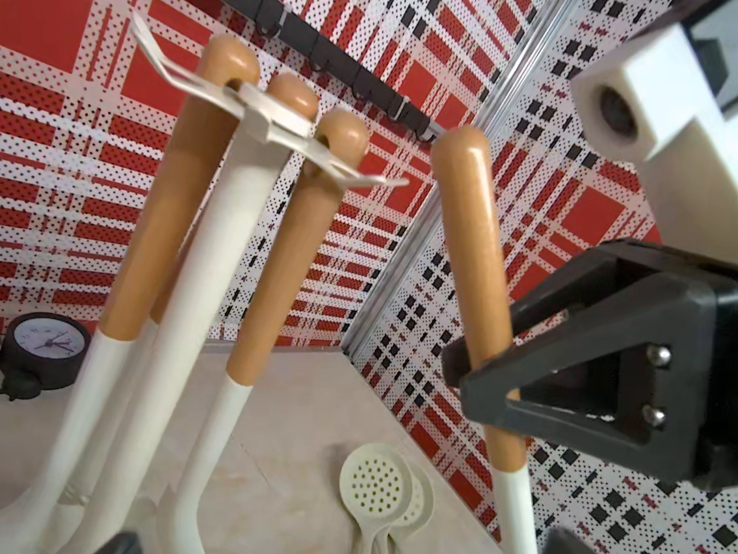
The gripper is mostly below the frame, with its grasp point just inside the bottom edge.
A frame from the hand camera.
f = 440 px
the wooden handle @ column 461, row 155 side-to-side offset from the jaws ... Right by 3.7 centimeters.
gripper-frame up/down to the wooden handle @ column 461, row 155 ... Up by 6.5 centimeters.
